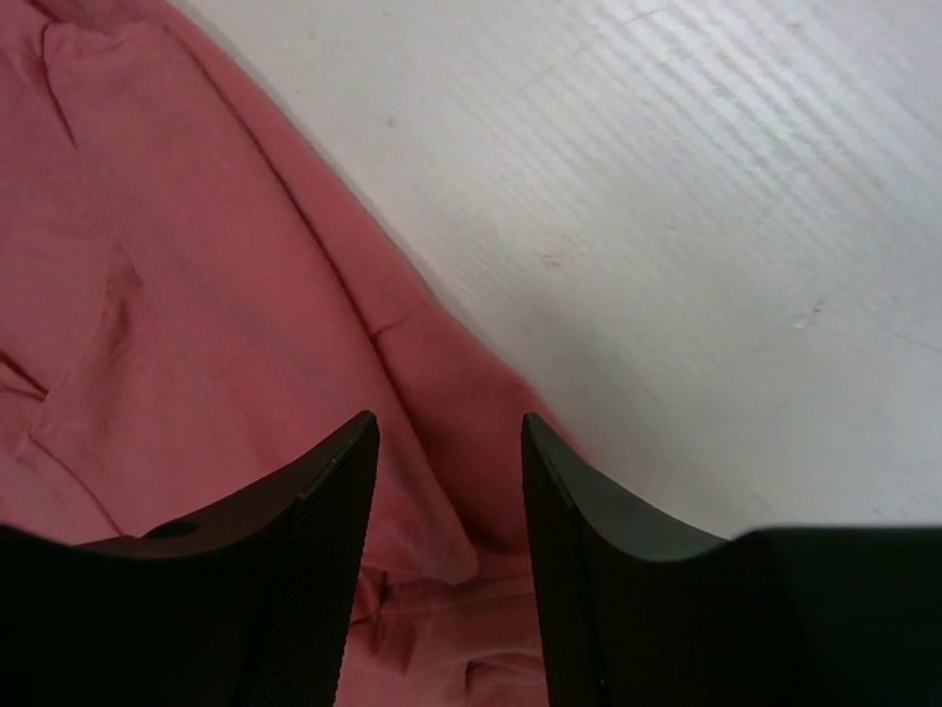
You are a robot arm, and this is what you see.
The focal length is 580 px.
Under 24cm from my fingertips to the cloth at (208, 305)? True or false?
True.
